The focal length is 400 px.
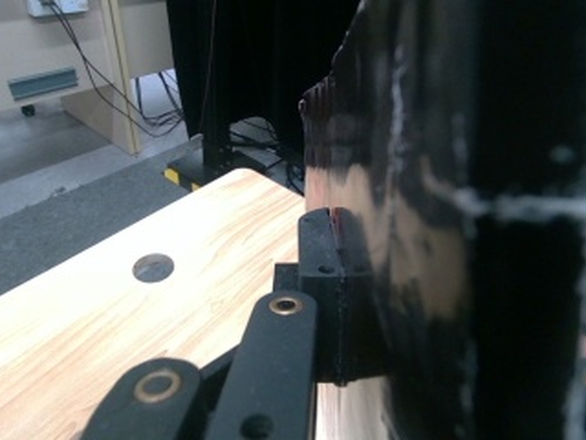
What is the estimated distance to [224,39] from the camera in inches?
54.76

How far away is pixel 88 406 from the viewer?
14.36 inches

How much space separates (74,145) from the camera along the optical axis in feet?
5.745

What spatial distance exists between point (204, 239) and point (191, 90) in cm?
110.0

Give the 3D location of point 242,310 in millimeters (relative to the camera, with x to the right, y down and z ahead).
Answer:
(-58, 105, 462)

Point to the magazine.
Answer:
[460, 228]

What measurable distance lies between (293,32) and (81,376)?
1.321m

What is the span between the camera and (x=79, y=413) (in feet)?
1.179

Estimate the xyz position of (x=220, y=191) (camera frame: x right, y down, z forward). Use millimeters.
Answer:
(-114, -45, 629)

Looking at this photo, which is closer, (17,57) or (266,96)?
(17,57)

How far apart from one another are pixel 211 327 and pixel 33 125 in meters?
1.873

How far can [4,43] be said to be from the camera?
1.204 metres

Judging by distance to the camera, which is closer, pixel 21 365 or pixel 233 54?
pixel 21 365

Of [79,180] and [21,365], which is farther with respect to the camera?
[79,180]

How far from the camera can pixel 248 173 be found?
675 mm

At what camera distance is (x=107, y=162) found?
1.682m

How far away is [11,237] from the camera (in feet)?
4.293

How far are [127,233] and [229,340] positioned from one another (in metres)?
0.220
